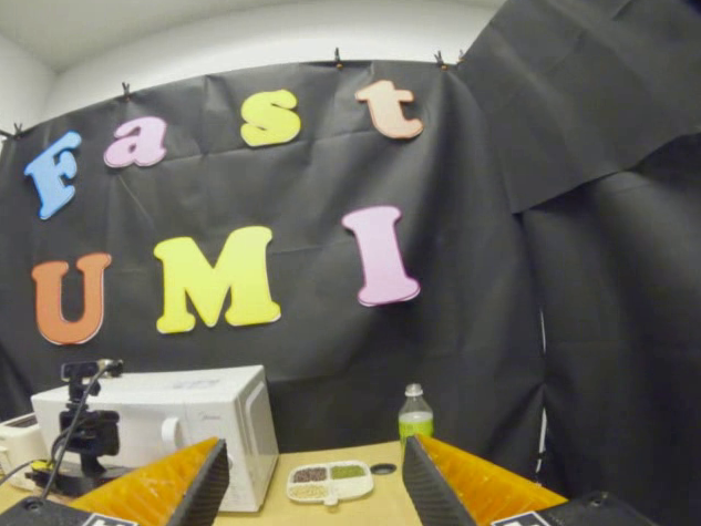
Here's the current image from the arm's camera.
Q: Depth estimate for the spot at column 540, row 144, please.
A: 0.856 meters
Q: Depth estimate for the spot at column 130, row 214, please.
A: 0.951 meters
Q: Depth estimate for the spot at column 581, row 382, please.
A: 0.776 meters
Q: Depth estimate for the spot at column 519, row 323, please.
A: 0.991 meters
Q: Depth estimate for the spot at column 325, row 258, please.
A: 0.993 meters
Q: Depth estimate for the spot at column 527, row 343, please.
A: 0.981 meters
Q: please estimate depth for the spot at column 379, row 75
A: 1.157 meters
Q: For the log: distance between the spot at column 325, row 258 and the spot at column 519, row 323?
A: 0.635 meters
